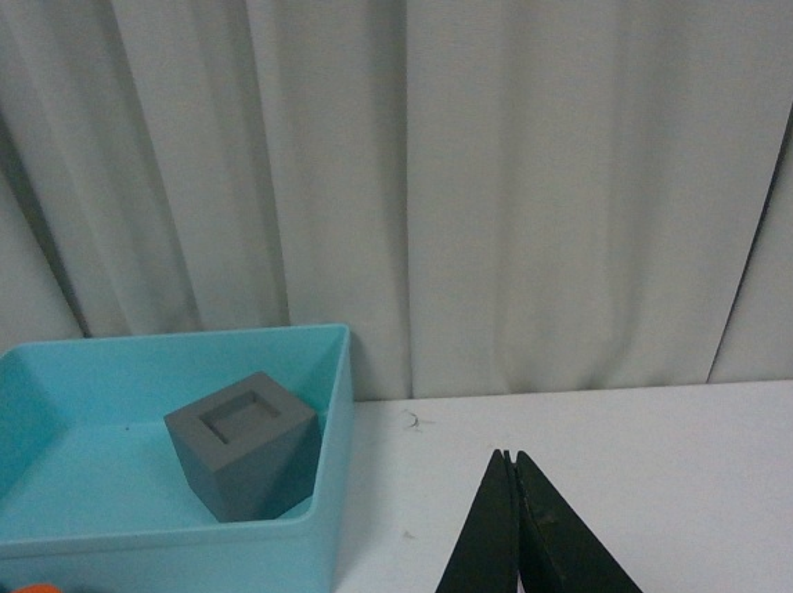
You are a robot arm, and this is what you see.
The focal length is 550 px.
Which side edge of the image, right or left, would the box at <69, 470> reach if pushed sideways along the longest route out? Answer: right
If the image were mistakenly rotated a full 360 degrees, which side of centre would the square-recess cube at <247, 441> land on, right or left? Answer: left
